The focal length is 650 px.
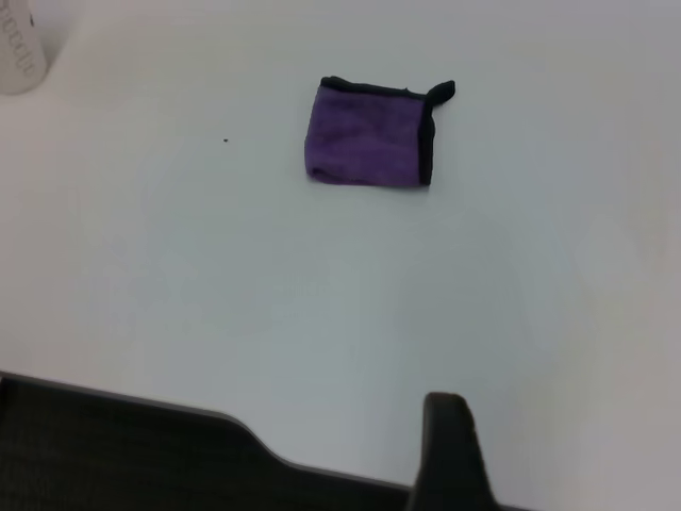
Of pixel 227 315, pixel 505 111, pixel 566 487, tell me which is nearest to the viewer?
pixel 566 487

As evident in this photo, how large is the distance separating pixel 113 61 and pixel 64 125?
86 mm

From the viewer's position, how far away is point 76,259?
52.8 centimetres

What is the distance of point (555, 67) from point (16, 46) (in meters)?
0.498

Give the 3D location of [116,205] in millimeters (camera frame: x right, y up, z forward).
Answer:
(-185, 47, 553)

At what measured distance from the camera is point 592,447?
46.0cm

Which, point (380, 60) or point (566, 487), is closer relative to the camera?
point (566, 487)

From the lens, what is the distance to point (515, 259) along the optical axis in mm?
533

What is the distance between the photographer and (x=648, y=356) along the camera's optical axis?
1.620 feet

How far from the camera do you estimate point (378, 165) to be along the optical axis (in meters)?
0.564

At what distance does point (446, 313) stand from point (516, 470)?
0.124 m

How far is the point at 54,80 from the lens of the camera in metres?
0.619

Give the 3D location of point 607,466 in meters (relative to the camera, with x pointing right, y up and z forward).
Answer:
(0.189, -0.143, 0.454)

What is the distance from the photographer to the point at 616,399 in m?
0.477

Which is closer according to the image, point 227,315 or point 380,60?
point 227,315

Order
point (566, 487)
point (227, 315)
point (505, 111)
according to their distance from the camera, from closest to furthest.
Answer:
point (566, 487) → point (227, 315) → point (505, 111)

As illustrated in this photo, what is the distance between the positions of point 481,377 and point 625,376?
107 mm

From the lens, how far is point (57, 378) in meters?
0.480

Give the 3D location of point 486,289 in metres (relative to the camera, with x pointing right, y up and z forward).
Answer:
(0.122, -0.022, 0.519)

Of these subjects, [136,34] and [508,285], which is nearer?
[508,285]

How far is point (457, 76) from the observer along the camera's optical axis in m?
0.628

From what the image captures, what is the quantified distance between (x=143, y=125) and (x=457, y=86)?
0.972 feet

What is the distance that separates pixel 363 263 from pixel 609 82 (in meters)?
0.311
